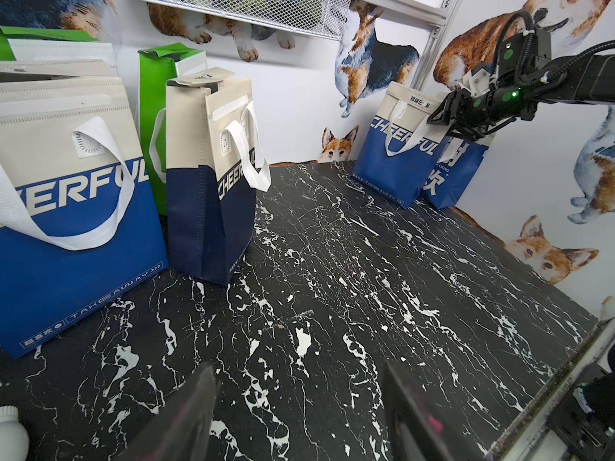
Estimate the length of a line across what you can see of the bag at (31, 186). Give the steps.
Real size ≈ 26.3 cm
Endpoints: (2, 73), (67, 326)
Apparent size = √((67 - 2)² + (326 - 73)²) = 261 px
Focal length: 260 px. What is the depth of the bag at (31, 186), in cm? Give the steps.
Distance from the camera = focal length × real size / apparent size = 260 × 26.3 / 261 = 26.2 cm
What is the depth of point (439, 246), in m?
0.648
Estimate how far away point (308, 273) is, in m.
0.487
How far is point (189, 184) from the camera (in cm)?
33.9
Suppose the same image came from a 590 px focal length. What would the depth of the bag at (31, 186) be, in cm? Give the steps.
Distance from the camera = focal length × real size / apparent size = 590 × 26.3 / 261 = 59.5 cm
